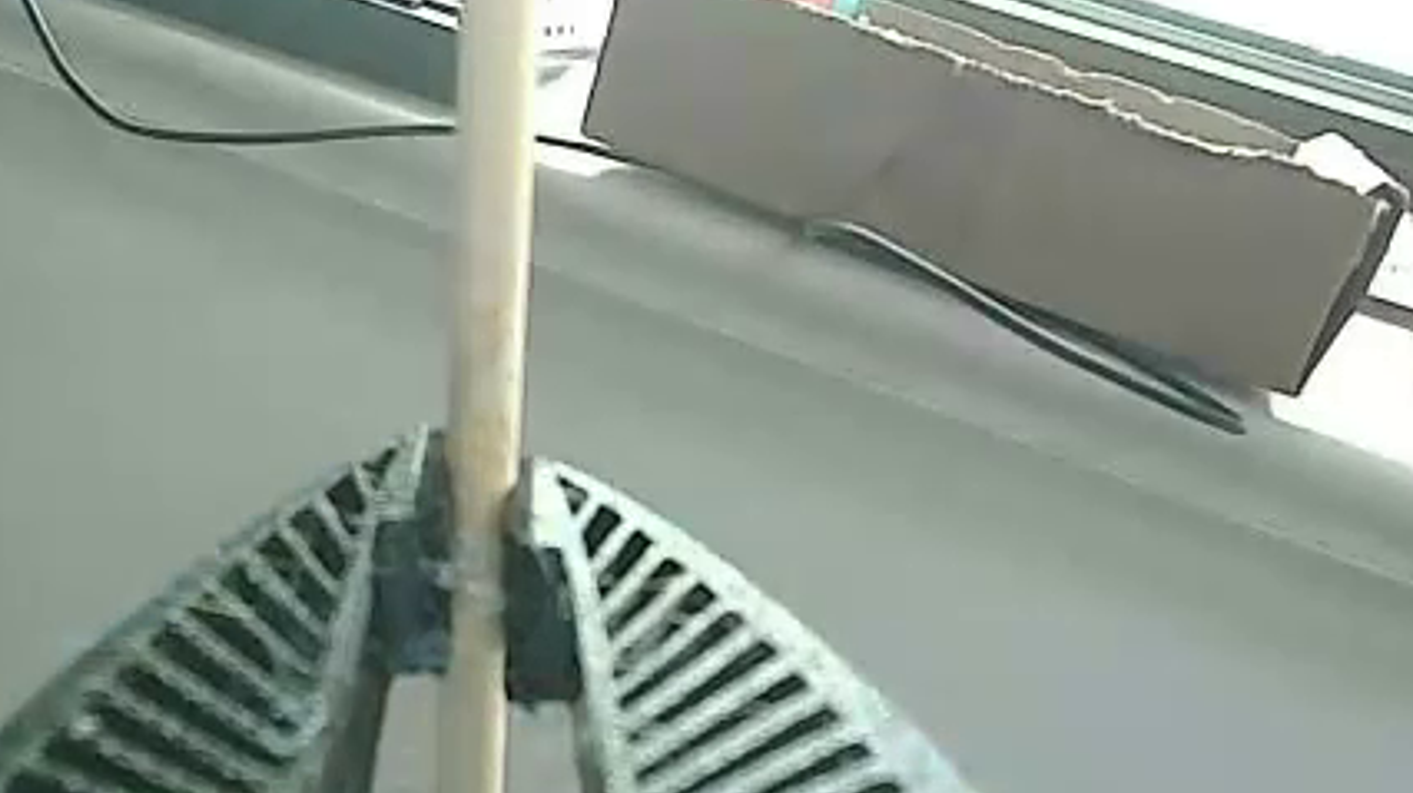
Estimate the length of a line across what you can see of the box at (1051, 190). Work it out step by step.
Physical span ≈ 18.4 cm
Edge pixels: (602, 55), (1365, 284)
Span in pixels = √((1365 − 602)² + (284 − 55)²) = 797 px
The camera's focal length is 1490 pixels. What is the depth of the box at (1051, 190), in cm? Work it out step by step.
Distance from the camera = focal length × physical span ÷ span in pixels = 1490 × 18.4 ÷ 797 = 34.4 cm
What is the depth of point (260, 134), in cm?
41.1
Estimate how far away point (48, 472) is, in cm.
48.7
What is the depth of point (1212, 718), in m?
0.381
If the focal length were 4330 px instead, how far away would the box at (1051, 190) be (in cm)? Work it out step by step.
Distance from the camera = focal length × physical span ÷ span in pixels = 4330 × 18.4 ÷ 797 = 100.0 cm
